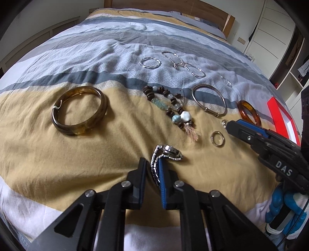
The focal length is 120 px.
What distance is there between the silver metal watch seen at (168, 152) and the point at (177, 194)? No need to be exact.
Around 2 inches, point to point.
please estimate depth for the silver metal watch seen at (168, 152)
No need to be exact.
It's roughly 4 inches from the lens.
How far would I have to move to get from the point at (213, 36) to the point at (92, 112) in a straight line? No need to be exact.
Estimated: 56 inches.
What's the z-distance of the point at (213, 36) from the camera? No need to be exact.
34 inches from the camera.
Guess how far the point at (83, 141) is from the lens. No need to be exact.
Approximately 4 inches.
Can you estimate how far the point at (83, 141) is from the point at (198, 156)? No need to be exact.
I'd say 5 inches.
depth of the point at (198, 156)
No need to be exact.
Estimated at 5 inches.
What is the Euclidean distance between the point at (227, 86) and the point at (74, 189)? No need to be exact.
13 inches
